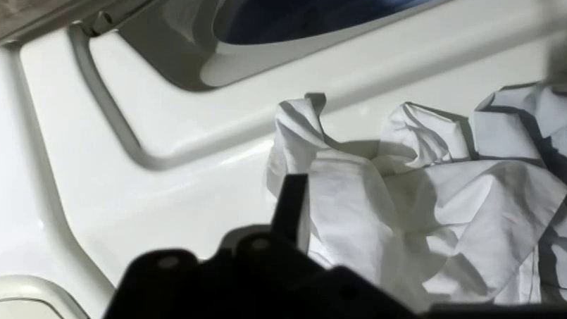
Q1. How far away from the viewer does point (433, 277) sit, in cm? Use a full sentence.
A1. Point (433, 277) sits 31.5 centimetres from the camera.

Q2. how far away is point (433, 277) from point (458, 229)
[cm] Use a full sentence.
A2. The straight-line distance between point (458, 229) and point (433, 277) is 3.6 centimetres.

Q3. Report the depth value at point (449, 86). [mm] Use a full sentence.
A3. The distance between the lens and point (449, 86) is 351 millimetres.

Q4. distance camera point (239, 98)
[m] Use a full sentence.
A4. The z-distance from the camera to point (239, 98) is 0.417 metres.

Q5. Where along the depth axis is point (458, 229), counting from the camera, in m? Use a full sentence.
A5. From the viewpoint of this photo, point (458, 229) is 0.326 metres away.

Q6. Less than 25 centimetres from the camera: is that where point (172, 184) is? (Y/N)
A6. N.

